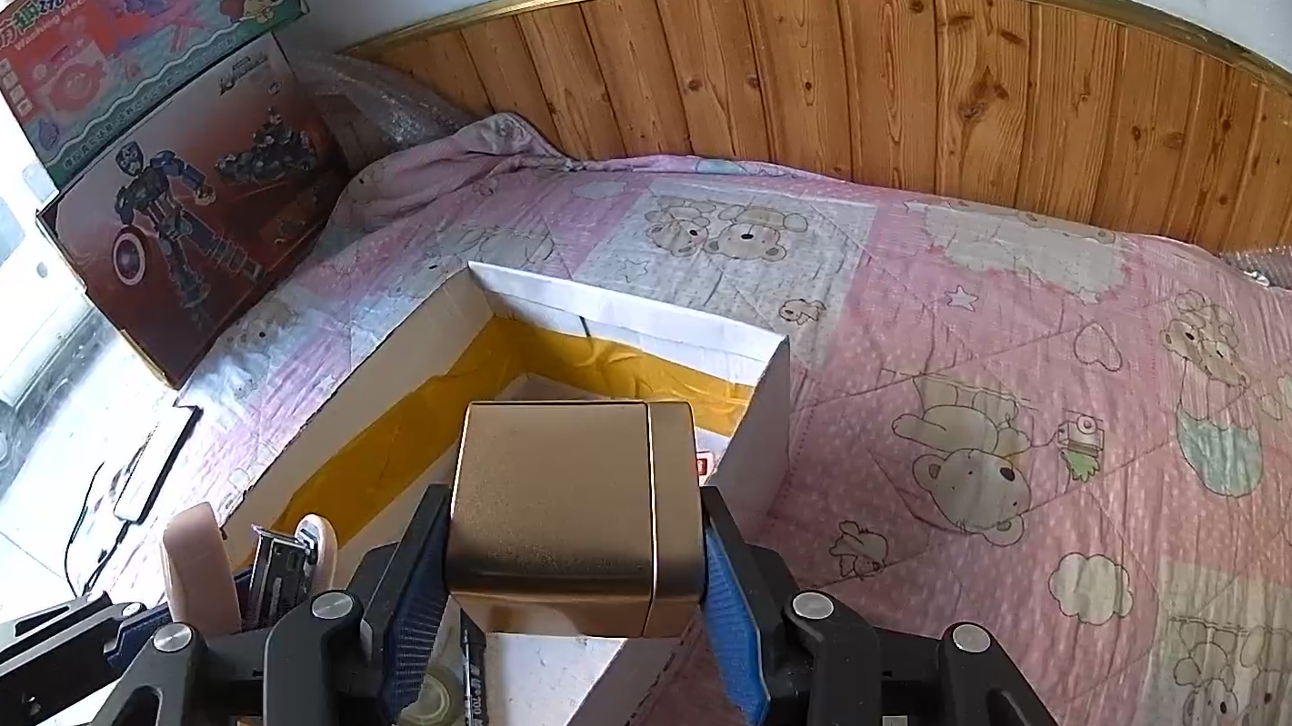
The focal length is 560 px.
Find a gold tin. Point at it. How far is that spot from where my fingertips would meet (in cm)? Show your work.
Where the fingertips would meet: pixel (576, 508), depth: about 12.9 cm
Gold tin: pixel (564, 502), depth: about 10.9 cm
Forward = object depth - fingertip depth = 10.9 - 12.9 = -2.0 cm
Right of the fingertips: about -0.3 cm
Down from the fingertips: about -0.7 cm
Total distance = sqrt(forward^2 + right^2 + down^2) = sqrt((-2.0)^2 + (-0.3)^2 + (-0.7)^2) = 2.1 cm
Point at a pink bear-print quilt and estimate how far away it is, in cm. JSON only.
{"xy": [1027, 465], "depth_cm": 26.3}
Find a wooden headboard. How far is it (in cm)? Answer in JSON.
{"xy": [936, 84], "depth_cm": 38.8}
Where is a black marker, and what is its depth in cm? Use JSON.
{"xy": [477, 720], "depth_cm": 26.1}
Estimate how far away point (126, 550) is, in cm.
45.8
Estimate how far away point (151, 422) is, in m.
0.621
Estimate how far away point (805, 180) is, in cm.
52.8
